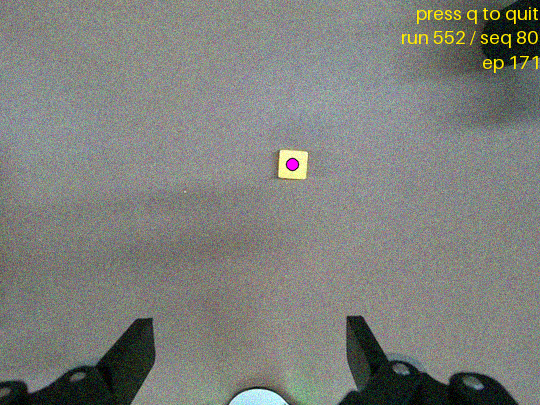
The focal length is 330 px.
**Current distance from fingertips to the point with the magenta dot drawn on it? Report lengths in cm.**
43.3

